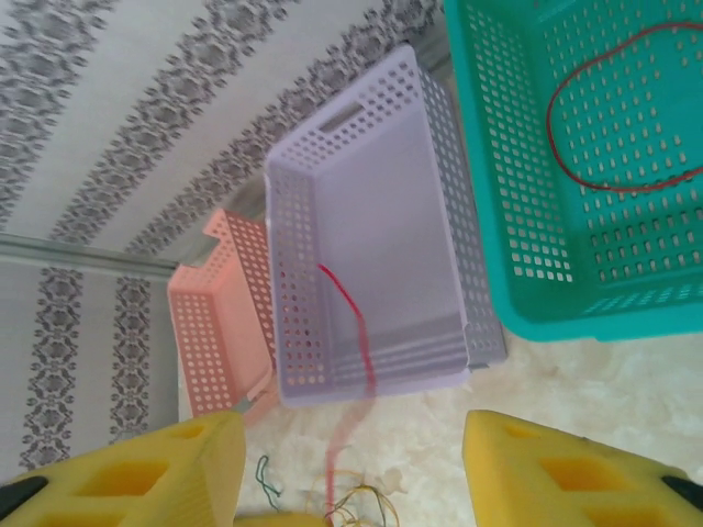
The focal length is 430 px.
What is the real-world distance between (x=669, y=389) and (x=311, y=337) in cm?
36.9

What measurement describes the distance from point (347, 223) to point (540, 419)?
32.6cm

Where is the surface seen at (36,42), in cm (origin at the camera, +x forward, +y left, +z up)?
(43.6, 32.1, 23.0)

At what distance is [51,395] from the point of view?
0.756 metres

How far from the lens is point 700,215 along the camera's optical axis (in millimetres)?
314

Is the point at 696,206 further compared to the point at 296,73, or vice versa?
the point at 296,73

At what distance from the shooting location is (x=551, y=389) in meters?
0.370

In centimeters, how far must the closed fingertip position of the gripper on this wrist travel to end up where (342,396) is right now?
35.0

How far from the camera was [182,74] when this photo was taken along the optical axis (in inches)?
19.56

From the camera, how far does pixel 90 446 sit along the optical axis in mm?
772

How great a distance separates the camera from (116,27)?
17.02 inches

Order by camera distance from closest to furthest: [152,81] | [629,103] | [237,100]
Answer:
1. [629,103]
2. [152,81]
3. [237,100]

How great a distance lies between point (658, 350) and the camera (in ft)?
1.055

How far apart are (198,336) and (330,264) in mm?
293

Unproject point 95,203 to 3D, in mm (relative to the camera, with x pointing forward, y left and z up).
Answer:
(717, 430, 108)

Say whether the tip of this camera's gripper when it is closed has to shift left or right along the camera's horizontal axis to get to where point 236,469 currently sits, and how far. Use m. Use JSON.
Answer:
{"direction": "left", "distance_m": 0.025}

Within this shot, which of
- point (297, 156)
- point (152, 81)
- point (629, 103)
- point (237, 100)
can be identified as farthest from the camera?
point (297, 156)

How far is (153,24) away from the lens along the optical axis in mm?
434

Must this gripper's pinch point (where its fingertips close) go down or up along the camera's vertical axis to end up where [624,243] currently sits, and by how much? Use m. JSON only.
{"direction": "up", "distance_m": 0.055}

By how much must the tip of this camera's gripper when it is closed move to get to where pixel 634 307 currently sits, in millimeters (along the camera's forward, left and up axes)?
(167, -171, 11)

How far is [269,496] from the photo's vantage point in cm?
61.0

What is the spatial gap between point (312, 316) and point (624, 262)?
35.3 centimetres

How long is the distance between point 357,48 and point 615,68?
0.884ft

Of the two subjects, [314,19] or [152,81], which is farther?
[152,81]

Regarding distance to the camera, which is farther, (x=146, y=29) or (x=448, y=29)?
(x=146, y=29)

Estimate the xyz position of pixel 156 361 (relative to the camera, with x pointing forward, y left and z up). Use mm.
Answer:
(905, 411, -197)

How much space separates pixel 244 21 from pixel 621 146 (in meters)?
0.381
